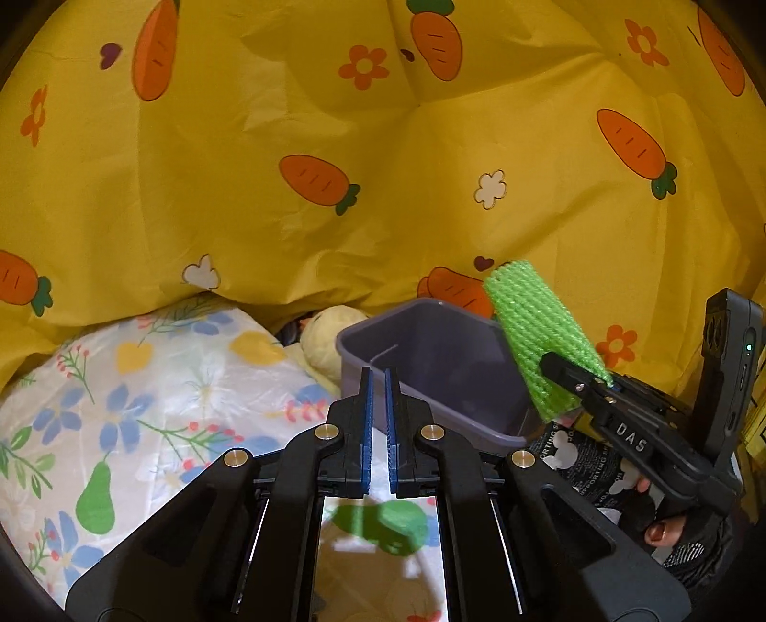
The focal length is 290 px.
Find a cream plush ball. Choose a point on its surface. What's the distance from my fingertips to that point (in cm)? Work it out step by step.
Where the fingertips would meet: at (378, 380), depth ≈ 13.1 cm
Cream plush ball: at (317, 339), depth ≈ 44.6 cm
Ahead = object depth − fingertip depth = 44.6 − 13.1 = 31.5 cm
Right of the fingertips ≈ -9.6 cm
Down from the fingertips ≈ 2.0 cm
Total distance = √(ahead² + right² + down²) = √(31.5² + (-9.6)² + 2.0²) = 33.0 cm
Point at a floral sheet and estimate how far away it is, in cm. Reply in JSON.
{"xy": [137, 402], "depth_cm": 24.1}
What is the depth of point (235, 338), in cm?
36.1
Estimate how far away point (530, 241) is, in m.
0.435
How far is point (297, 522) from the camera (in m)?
0.046
